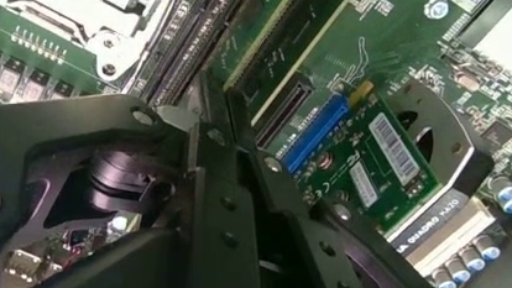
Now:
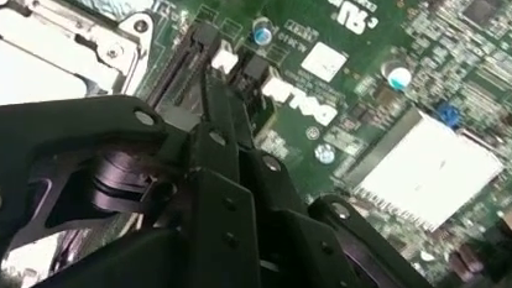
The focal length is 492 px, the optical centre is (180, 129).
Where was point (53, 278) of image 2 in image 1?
on the gripper
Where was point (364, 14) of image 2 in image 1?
out of view
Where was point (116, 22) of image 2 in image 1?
out of view
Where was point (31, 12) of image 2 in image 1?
out of view
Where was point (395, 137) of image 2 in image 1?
out of view
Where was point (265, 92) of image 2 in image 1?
out of view
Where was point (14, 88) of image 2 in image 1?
out of view
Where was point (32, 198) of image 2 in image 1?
on the gripper
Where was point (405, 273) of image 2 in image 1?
on the gripper
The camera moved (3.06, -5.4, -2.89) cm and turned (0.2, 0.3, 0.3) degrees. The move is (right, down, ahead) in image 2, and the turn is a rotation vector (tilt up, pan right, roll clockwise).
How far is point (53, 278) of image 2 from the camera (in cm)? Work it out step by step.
In image 1: it moves with the camera, so can't triangulate
Estimated depth ≈ 7.0 cm
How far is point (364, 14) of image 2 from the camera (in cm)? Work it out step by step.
In image 1: out of view, so can't triangulate
Estimated depth ≈ 17.5 cm
